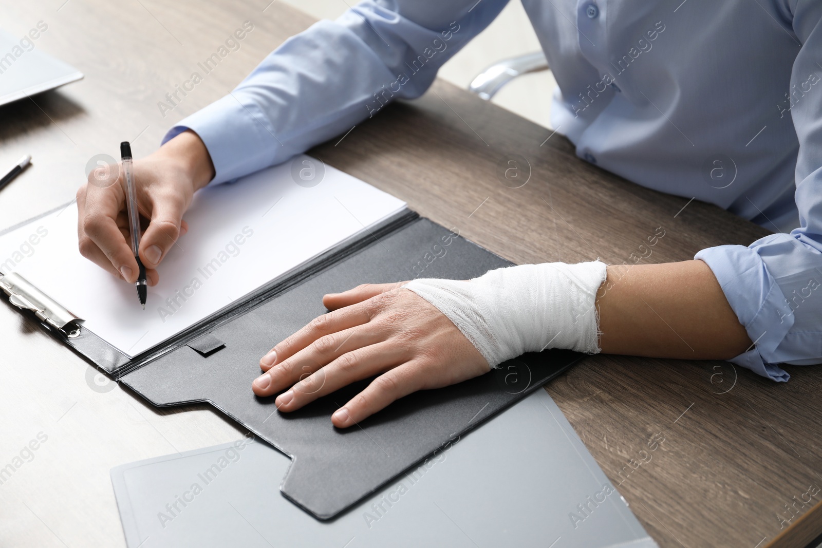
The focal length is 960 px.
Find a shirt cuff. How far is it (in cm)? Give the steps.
Position in the image: (753, 305)
Edge pixels: (728, 246), (783, 380)
Size in pixels = √((783 − 728)² + (380 − 246)²) = 145 px
True size ≈ 11.0 cm
Distance from the camera = focal length × true size / size in pixels = 960 × 11.0 / 145 = 72.8 cm
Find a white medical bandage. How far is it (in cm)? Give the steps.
Position in the image: (521, 308)
Edge pixels: (405, 287), (595, 308)
Size in pixels = √((595 − 405)² + (308 − 287)²) = 191 px
True size ≈ 14.5 cm
Distance from the camera = focal length × true size / size in pixels = 960 × 14.5 / 191 = 72.9 cm
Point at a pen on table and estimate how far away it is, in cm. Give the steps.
Position in the image: (133, 218)
Edge pixels: (125, 140), (143, 308)
Size in pixels = √((143 − 125)² + (308 − 140)²) = 169 px
True size ≈ 14.1 cm
Distance from the camera = focal length × true size / size in pixels = 960 × 14.1 / 169 = 80.1 cm
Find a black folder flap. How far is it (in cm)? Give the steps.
Position in the image: (312, 429)
Edge pixels: (147, 399), (575, 353)
Size in pixels = √((575 − 147)² + (399 − 353)²) = 430 px
True size ≈ 30.7 cm
Distance from the camera = focal length × true size / size in pixels = 960 × 30.7 / 430 = 68.5 cm
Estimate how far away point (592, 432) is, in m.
0.666
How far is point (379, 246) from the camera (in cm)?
82.2
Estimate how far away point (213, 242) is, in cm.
81.8
